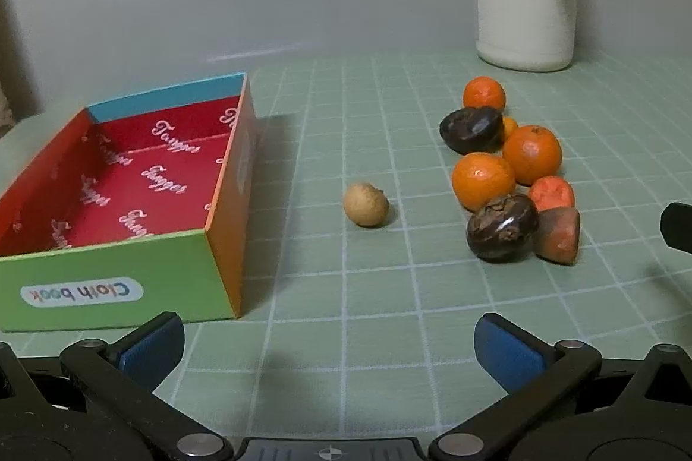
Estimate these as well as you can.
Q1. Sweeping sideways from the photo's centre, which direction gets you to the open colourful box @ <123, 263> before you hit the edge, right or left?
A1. left

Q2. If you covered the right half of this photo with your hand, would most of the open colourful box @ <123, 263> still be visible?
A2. yes

